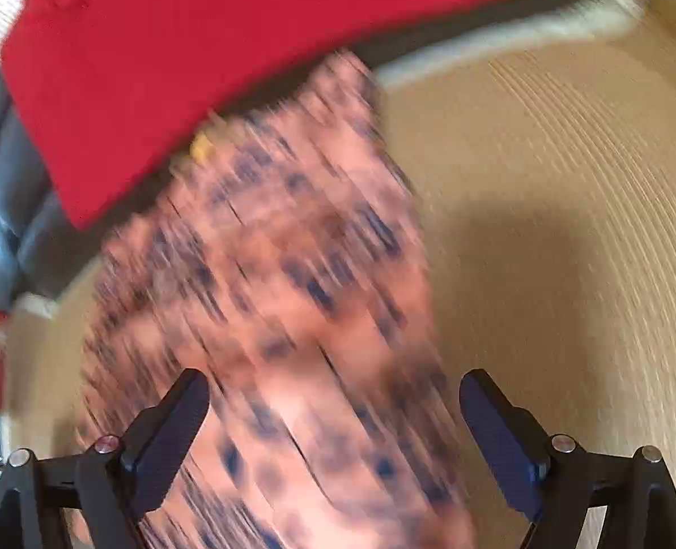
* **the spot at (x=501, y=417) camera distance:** 80 mm
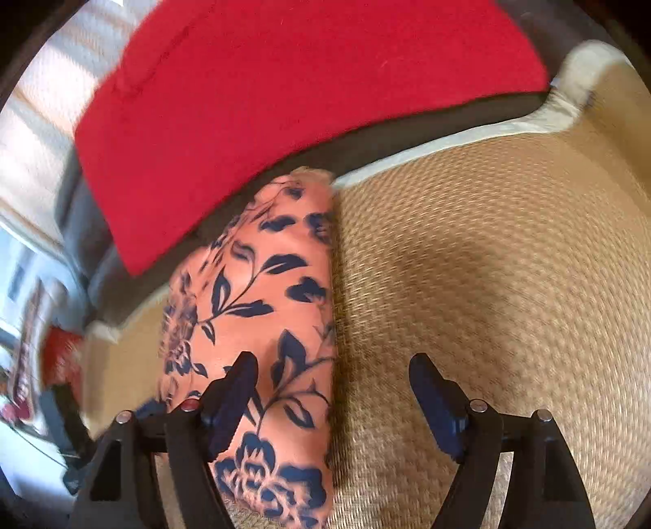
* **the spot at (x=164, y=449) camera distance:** 59 mm
